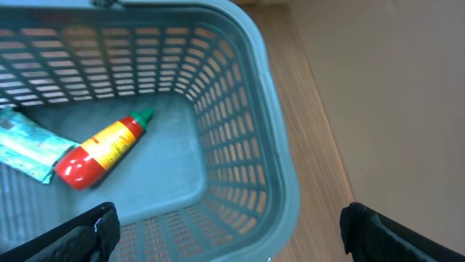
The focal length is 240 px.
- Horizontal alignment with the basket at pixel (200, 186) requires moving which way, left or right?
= left
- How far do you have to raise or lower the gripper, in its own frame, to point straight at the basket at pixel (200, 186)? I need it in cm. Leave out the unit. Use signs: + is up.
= -23.7
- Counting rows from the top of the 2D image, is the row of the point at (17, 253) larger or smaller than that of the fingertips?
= larger
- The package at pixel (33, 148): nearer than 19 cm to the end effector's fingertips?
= no
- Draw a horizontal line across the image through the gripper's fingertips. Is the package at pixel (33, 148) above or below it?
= above
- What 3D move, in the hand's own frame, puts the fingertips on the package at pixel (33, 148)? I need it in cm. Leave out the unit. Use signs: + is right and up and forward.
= -30.8, -10.9, 24.1
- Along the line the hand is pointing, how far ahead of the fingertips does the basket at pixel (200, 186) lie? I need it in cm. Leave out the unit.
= 30.9
